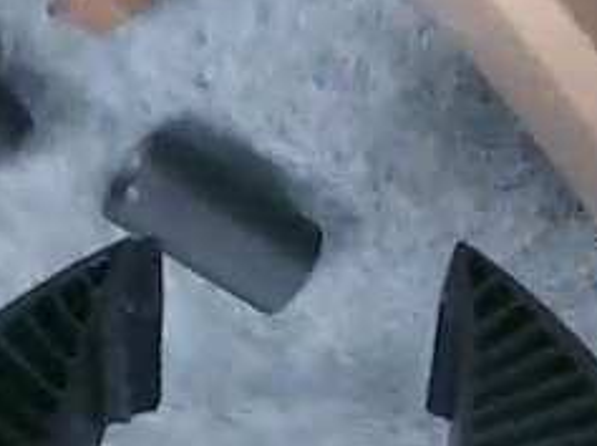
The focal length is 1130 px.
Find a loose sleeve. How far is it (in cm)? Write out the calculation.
Position in the image: (212, 217)
Endpoints: (135, 156), (315, 267)
Apparent size = sqrt((315 - 135)^2 + (267 - 156)^2) = 211 px
True size ≈ 3.6 cm
Distance from the camera = focal length * true size / apparent size = 1130 * 3.6 / 211 = 19.3 cm
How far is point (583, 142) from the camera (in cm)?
15.2
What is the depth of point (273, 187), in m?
0.204
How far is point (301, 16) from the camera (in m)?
0.197
